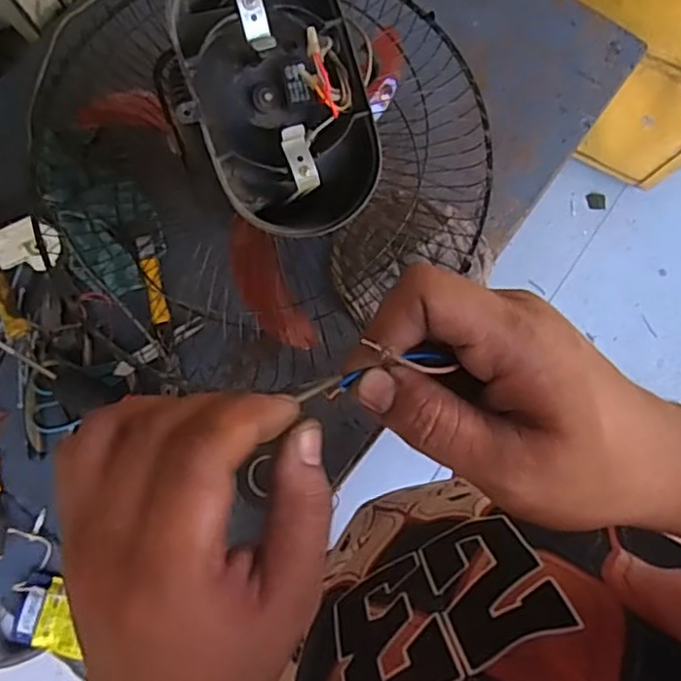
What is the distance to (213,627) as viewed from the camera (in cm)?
21.4

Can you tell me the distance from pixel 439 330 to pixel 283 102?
1.062ft

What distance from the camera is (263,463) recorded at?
2.430 feet

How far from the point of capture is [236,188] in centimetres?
48.5

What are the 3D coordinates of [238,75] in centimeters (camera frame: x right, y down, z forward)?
(-7.8, -20.5, 46.8)

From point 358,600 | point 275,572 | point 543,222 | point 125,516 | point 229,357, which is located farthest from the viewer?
point 543,222

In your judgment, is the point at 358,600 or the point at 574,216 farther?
the point at 574,216

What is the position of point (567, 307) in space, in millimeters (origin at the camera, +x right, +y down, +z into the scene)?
(497, -76, 1385)

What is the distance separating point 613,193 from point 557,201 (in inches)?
5.45

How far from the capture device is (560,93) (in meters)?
0.775

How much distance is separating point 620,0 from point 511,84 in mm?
327

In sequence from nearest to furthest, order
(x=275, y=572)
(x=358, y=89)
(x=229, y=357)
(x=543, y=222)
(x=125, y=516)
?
(x=125, y=516)
(x=275, y=572)
(x=358, y=89)
(x=229, y=357)
(x=543, y=222)

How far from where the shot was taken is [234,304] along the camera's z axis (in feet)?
2.389

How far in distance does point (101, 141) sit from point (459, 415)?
67.6 cm

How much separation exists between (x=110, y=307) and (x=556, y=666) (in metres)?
0.632

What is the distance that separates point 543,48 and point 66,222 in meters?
0.638

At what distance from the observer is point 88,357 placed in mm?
742

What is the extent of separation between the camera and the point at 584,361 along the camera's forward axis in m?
0.222

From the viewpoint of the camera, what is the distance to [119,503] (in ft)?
0.704

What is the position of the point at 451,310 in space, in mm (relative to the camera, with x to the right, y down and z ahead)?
(39, -11, 219)

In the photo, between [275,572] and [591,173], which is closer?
[275,572]

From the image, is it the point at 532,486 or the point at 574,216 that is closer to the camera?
the point at 532,486

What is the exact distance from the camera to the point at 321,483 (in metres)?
0.238
